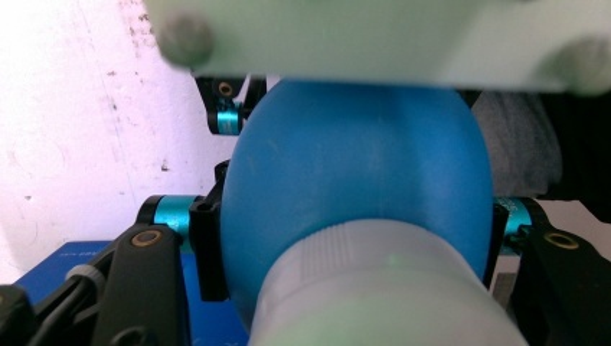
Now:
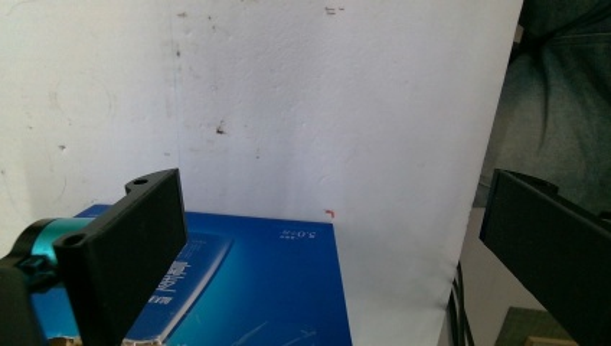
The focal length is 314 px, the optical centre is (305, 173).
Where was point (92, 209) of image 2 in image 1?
[66, 246]
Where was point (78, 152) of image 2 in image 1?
[43, 200]
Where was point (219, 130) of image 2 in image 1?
[164, 168]
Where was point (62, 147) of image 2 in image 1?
[28, 197]
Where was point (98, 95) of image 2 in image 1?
[51, 150]
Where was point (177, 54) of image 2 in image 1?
[114, 107]
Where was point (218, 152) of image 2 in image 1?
[166, 186]
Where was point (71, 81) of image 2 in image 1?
[24, 141]
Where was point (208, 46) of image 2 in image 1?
[139, 98]
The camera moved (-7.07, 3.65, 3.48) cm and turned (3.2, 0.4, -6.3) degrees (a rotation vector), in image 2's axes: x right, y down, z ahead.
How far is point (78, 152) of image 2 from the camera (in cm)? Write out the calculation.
In image 1: (43, 200)
Lens distortion: small
With the camera's turn undone = (43, 200) rotated by (-3.2, -0.4, 6.3) degrees = (36, 189)
Disparity in x = 36 − 78 = -42 px
Pixels from centre = 36 − 305 = -269 px
Depth = (focal length × move right − pixels from centre × move ahead) / disparity = (314 × (-7.07) − (-269) × 3.48) / (-42) = (-2219.98 − (-936.12)) / (-42) = -1283.86 / (-42) = 30.6 cm
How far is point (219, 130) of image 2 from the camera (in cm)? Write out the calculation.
In image 1: (164, 168)
Lens distortion: small
With the camera's turn undone = (164, 168) rotated by (-3.2, -0.4, 6.3) degrees = (162, 170)
Disparity in x = 162 − 219 = -57 px
Pixels from centre = 162 − 305 = -143 px
Depth = (focal length × move right − pixels from centre × move ahead) / disparity = (314 × (-7.07) − (-143) × 3.48) / (-57) = (-2219.98 − (-497.64)) / (-57) = -1722.34 / (-57) = 30.2 cm
